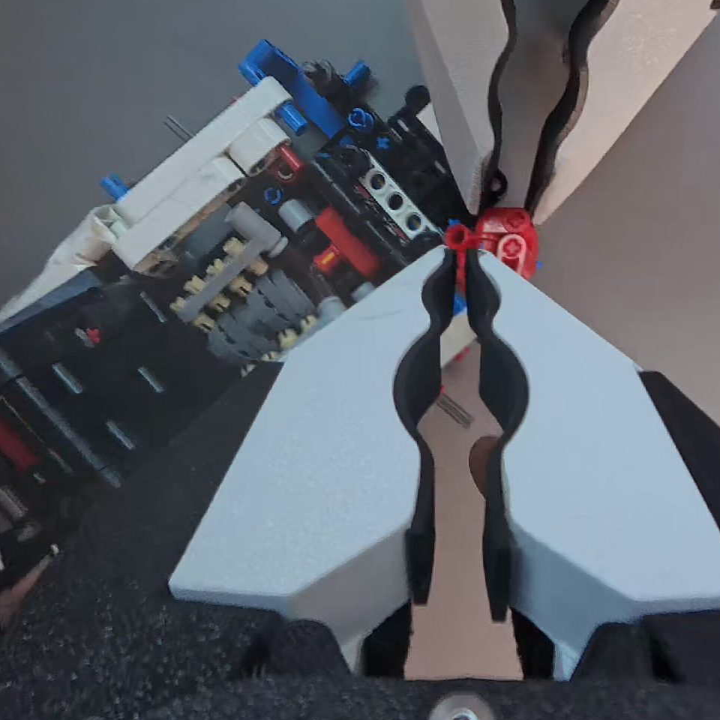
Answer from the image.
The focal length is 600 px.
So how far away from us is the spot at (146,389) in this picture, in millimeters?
It's about 149 mm away.

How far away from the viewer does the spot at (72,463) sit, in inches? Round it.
Roughly 5 in from the viewpoint.

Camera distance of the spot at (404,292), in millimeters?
Depth: 113 mm.

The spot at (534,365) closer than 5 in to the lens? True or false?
True.

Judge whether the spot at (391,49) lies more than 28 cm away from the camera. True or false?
False.

